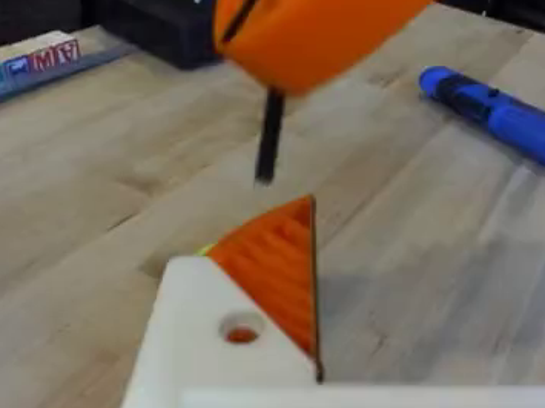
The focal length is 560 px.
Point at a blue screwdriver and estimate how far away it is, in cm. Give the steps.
Position in the image: (525, 128)
Edge pixels: (502, 140), (521, 102)
Span in the image = √((521 - 502)² + (140 - 102)²) = 42 px
True span ≈ 4.4 cm
Depth = focal length · true span / span in the image = 560 · 4.4 / 42 = 58.7 cm
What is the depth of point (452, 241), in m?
0.450
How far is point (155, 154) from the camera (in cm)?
50.4
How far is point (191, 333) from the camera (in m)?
0.111
